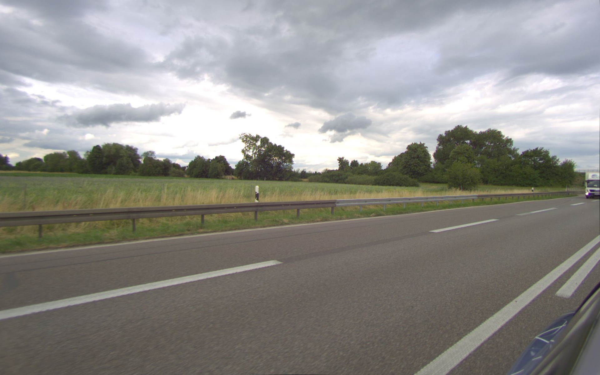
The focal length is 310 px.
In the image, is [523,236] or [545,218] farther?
[545,218]

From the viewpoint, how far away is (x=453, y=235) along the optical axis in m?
9.03

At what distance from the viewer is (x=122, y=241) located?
296 inches

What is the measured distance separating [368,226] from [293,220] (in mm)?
2664

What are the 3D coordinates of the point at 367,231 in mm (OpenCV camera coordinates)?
(2209, 1408, 9505)

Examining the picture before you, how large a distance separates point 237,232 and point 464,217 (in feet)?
33.9

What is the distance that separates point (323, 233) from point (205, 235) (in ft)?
11.0

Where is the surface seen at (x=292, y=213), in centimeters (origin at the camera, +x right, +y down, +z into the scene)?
(-14, 135, 1476)

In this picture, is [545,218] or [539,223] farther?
[545,218]

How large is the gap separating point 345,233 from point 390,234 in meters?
1.32

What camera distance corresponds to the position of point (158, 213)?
8655 mm

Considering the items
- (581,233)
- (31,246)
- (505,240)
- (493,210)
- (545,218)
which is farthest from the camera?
(493,210)

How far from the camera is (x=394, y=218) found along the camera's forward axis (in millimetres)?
13064

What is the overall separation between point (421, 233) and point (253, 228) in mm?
5091

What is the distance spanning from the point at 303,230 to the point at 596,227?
10.6 m

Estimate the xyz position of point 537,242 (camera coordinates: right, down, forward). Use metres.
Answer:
(6.30, 1.46, 8.10)

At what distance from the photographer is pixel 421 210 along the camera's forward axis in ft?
55.8

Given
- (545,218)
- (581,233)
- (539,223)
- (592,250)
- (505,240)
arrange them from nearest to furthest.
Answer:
(592,250) → (505,240) → (581,233) → (539,223) → (545,218)

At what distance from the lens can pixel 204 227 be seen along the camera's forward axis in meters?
9.47

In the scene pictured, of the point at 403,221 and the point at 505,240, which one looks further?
the point at 403,221

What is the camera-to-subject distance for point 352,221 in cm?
1217

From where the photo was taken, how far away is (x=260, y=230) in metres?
9.56

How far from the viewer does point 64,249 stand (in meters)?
6.70
